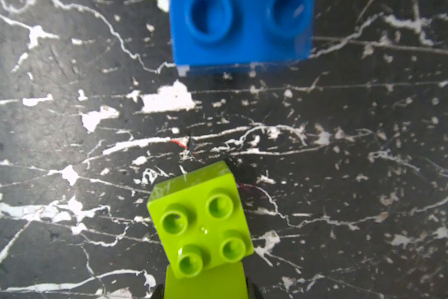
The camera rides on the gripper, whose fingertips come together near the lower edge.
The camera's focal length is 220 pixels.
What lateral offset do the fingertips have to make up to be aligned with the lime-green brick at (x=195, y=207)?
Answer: 0.5 cm left
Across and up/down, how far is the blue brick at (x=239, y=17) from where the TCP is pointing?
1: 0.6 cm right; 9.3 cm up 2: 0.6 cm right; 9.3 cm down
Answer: 1: 0.6 cm right; 9.3 cm up
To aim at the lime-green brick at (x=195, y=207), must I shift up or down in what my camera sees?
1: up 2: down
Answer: 1: up
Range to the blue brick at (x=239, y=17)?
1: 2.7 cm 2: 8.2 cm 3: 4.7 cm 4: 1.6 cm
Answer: 3: 4.7 cm
